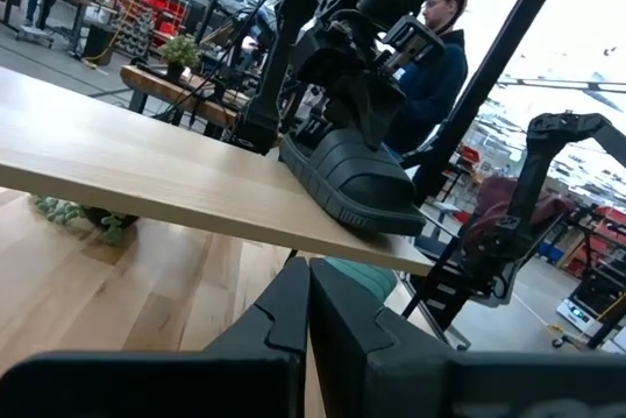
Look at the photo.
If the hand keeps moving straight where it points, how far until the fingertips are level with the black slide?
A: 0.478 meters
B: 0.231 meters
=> B
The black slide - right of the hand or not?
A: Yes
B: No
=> A
